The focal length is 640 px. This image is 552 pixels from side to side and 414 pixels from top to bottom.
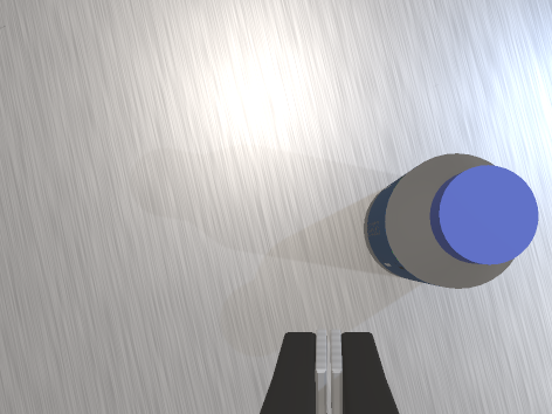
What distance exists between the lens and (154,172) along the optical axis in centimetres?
31.5

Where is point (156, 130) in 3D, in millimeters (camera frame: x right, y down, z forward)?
(-58, -37, 316)

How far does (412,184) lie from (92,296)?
0.17 metres

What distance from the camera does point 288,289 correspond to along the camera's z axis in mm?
309

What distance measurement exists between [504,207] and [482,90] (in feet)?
0.46

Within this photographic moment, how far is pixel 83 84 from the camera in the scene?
31.9 cm

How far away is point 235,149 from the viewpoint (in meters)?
0.32

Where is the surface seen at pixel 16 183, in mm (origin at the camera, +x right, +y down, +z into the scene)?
(-125, -12, 316)

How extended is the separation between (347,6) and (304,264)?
12.9 cm

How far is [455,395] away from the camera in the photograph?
0.998 ft

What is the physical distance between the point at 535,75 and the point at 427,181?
136mm

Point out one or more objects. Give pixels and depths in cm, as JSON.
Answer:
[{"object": "bottle", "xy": [452, 222], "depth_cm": 19.2}]

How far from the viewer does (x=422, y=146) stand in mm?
313

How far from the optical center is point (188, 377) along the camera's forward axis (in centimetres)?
30.7

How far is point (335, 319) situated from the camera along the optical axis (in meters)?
0.31
